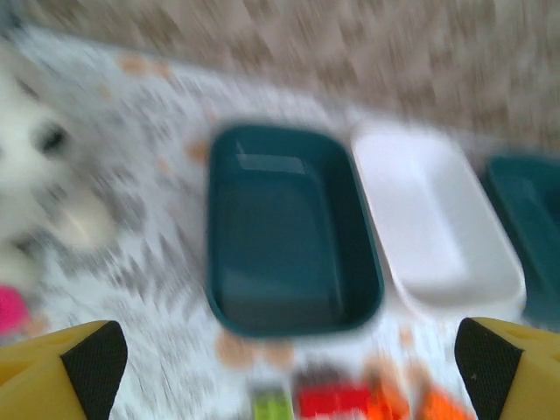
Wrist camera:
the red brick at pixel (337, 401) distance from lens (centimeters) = 29.0
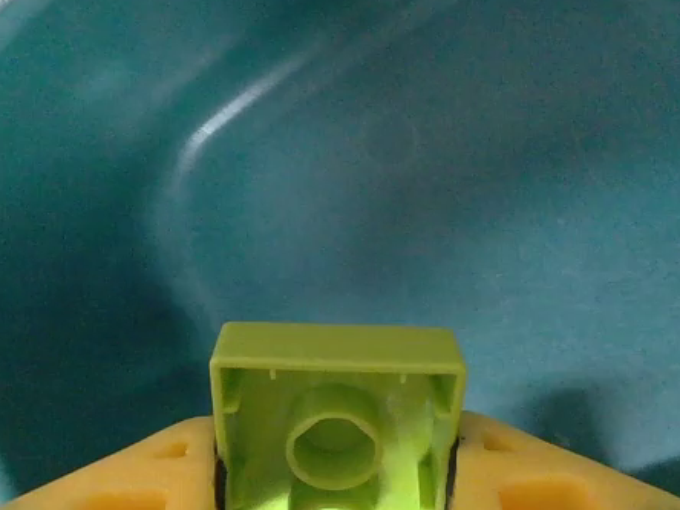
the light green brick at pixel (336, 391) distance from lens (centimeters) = 8.3
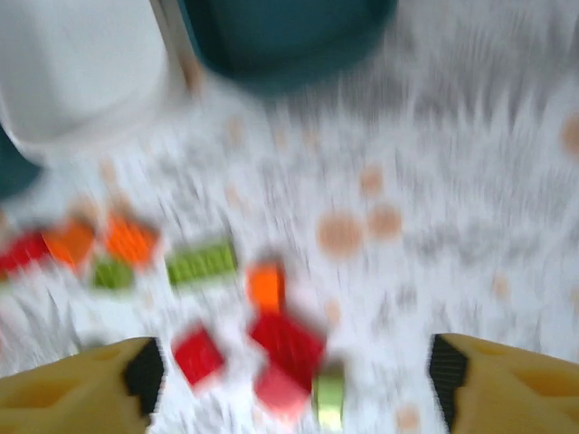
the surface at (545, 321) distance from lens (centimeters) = 27.8
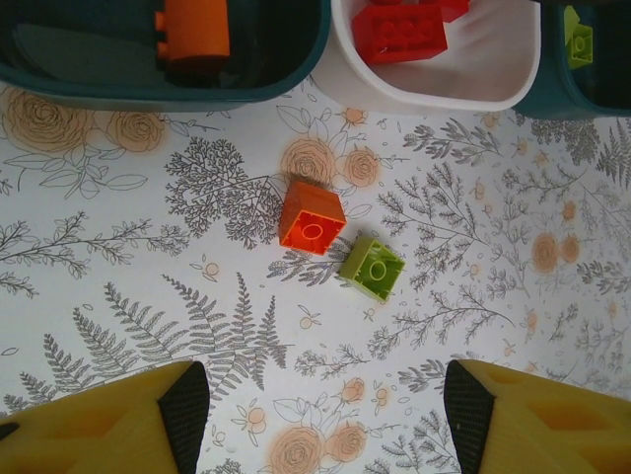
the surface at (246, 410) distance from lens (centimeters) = 24.4
